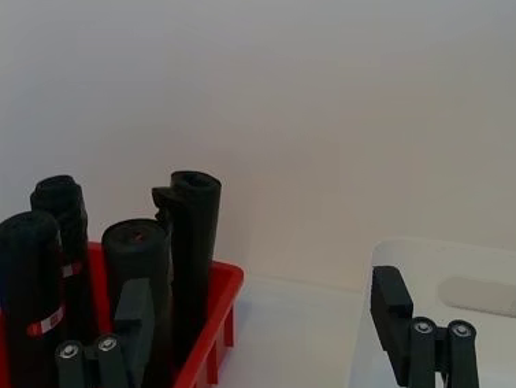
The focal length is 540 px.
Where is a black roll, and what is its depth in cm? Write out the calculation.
Pixel: (25, 244)
Endpoints: (3, 321), (61, 317)
Size in the image = √((61 - 3)² + (321 - 317)²) = 58 px
True size ≈ 3.9 cm
Distance = focal length · true size / size in the image = 540 · 3.9 / 58 = 36.3 cm
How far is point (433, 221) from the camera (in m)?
0.53
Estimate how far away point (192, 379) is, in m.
0.36
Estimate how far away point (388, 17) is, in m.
0.47
